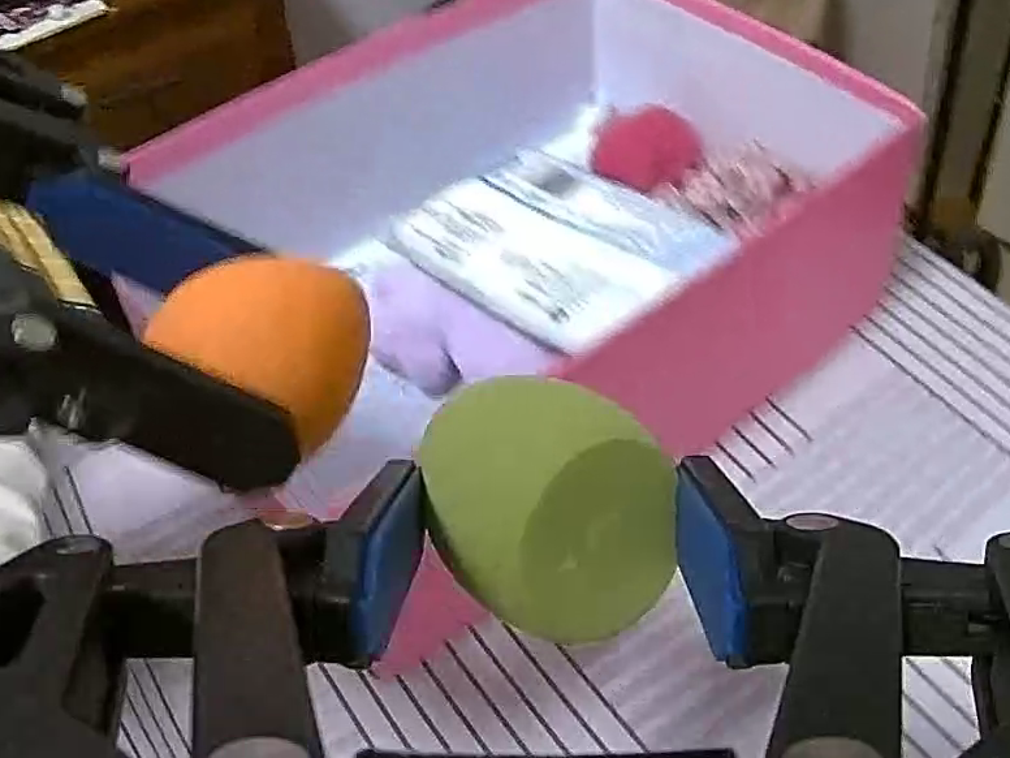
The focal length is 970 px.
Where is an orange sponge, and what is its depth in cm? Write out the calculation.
Location: (266, 340)
Endpoints: (198, 273), (357, 391)
Span in pixels = √((357 − 198)² + (391 − 273)²) = 198 px
Real span ≈ 3.6 cm
Depth = focal length × real span ÷ span in pixels = 970 × 3.6 ÷ 198 = 17.6 cm
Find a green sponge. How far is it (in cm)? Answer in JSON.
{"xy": [552, 509], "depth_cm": 13.4}
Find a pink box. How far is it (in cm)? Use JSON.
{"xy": [754, 262], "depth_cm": 32.7}
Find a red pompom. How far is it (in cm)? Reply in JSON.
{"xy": [646, 145], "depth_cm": 45.2}
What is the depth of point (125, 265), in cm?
18.6
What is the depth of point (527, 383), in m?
0.154
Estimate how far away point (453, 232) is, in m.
0.414
